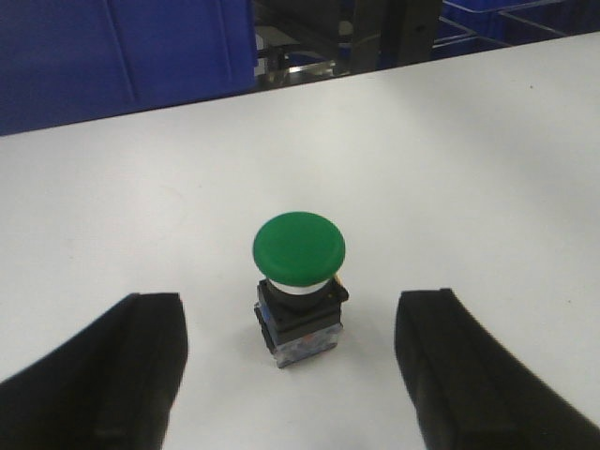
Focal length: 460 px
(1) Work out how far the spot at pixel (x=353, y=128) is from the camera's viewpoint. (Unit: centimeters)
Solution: 36.9 centimeters.
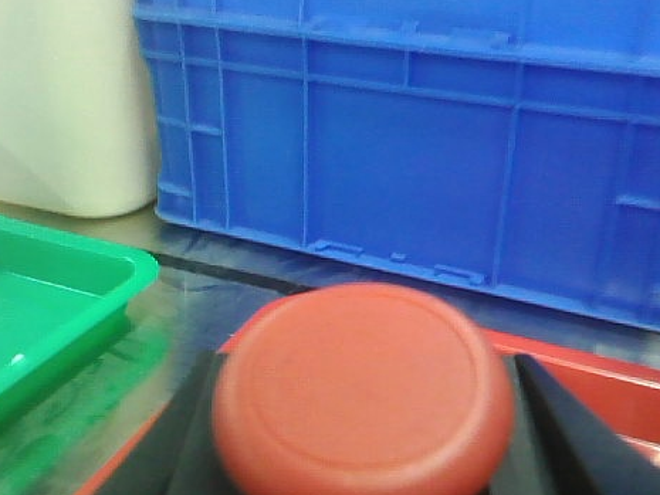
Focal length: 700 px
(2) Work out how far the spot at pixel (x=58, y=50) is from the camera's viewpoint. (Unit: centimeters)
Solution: 49.6 centimeters.
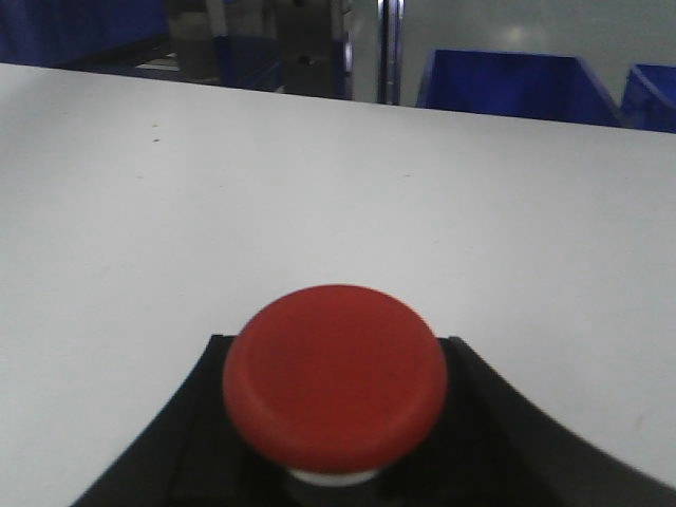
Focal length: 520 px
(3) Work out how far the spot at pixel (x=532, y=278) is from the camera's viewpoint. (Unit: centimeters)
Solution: 18.8 centimeters.
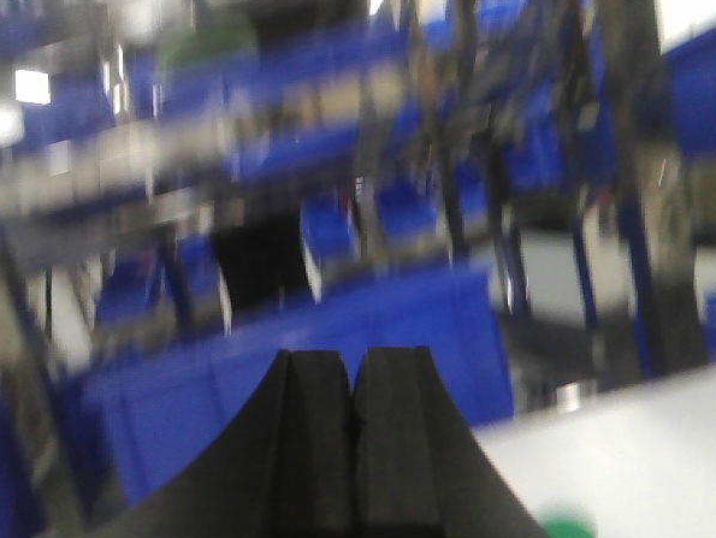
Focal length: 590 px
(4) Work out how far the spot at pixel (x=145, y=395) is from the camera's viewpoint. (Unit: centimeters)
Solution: 63.8 centimeters.
